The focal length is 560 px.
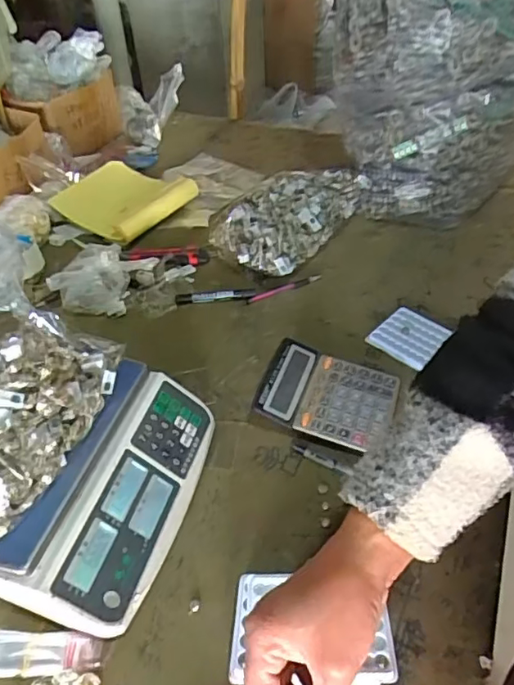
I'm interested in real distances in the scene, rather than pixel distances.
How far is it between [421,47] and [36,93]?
743 mm

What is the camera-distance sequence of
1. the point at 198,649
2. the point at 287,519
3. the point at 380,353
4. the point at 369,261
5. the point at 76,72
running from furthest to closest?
1. the point at 76,72
2. the point at 369,261
3. the point at 380,353
4. the point at 287,519
5. the point at 198,649

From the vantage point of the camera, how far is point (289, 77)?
2.713 meters

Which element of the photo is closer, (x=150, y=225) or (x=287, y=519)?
(x=287, y=519)

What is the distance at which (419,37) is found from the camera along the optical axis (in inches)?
34.14

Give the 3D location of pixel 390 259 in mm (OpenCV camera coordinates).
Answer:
(225, -140, 950)

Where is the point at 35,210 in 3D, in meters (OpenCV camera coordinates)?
(-0.399, -0.237, 1.004)

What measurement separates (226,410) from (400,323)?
11.50 inches

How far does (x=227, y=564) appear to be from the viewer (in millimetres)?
589

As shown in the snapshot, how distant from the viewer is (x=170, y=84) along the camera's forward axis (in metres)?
1.370

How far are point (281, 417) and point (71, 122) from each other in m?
0.863

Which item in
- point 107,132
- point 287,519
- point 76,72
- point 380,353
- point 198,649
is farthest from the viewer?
point 107,132

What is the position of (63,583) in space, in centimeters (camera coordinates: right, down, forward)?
(-17.8, 22.2, 50.7)

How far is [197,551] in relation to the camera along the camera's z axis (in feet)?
1.979

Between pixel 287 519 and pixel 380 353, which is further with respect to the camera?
pixel 380 353

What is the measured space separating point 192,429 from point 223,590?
0.606 feet

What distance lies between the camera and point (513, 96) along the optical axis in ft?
3.086

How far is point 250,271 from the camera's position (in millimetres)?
921

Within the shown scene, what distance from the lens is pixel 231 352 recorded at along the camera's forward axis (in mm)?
818

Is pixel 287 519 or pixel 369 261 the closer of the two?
pixel 287 519

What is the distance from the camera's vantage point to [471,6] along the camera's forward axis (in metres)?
0.831

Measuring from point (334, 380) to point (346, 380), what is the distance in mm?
17

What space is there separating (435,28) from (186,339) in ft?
1.961
